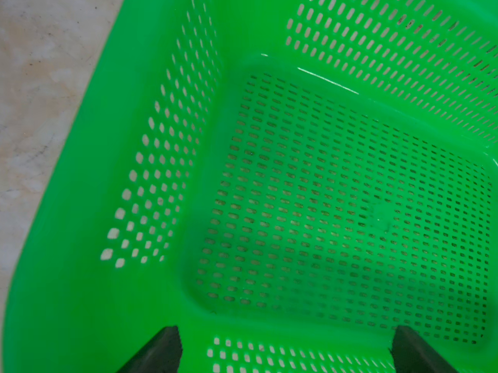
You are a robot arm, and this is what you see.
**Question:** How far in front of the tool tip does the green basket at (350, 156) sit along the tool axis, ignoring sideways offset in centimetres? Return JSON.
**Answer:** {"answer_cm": 14.0}

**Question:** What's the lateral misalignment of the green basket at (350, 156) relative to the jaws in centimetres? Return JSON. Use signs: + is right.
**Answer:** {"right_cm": 5.2}

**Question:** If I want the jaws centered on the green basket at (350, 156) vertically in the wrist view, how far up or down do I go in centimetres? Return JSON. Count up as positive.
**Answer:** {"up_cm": 2.1}

